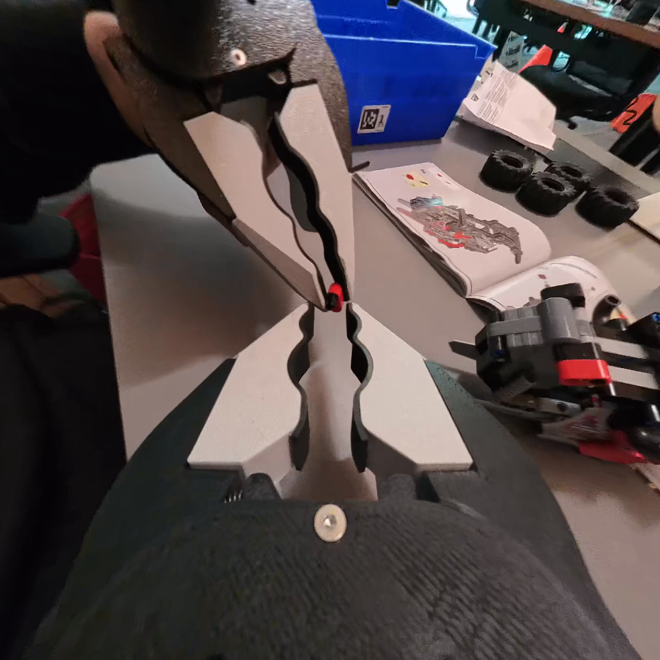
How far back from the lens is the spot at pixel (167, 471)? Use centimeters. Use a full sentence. The estimated depth of the spot at pixel (167, 471) from the camera is 6.1 cm.
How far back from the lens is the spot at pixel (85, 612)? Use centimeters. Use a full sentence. Looking through the camera, the spot at pixel (85, 612) is about 4.2 cm away.
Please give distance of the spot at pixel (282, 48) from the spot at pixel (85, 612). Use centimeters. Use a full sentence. Going straight from the spot at pixel (282, 48) to the spot at pixel (85, 612) covers 18.2 cm.
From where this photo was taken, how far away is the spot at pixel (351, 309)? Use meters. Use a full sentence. From the viewpoint of this photo, the spot at pixel (351, 309) is 0.124 m away.
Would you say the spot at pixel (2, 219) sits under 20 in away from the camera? Yep.
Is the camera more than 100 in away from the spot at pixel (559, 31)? Nope.
